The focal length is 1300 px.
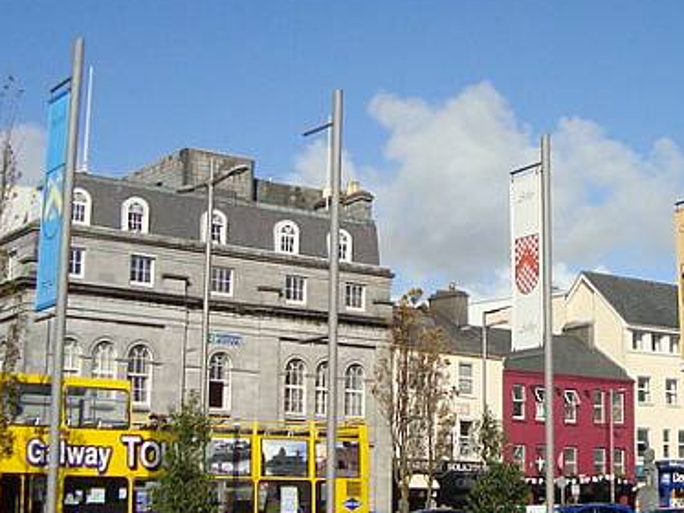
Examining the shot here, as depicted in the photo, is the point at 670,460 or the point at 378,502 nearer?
the point at 378,502

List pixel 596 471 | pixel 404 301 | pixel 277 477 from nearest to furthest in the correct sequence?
pixel 277 477 → pixel 404 301 → pixel 596 471

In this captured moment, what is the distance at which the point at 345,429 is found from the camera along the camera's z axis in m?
34.2

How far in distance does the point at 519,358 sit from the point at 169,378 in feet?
72.5

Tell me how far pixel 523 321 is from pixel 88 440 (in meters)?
11.5

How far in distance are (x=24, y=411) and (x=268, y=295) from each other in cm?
2978

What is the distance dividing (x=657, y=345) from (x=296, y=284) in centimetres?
2633

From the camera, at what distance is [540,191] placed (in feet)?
84.4

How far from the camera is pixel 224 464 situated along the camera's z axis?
32.2 meters

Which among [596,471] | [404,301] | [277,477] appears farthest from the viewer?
[596,471]

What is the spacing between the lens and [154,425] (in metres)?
31.3

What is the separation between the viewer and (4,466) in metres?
29.7

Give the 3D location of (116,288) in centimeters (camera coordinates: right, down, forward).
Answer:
(-956, 136, 5532)

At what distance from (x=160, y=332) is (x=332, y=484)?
3412 centimetres

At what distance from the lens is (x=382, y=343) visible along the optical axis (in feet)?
205

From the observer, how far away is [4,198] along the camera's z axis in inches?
1098

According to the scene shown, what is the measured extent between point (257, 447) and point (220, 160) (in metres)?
34.3

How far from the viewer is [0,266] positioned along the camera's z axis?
29.9 m

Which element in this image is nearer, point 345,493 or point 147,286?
point 345,493

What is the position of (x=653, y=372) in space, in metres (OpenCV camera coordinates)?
(18.30, 6.84, 75.90)

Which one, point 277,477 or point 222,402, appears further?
point 222,402

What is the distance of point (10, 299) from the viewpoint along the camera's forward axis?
5502 centimetres

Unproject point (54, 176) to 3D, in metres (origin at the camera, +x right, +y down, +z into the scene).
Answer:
(-4.99, -1.38, 22.61)
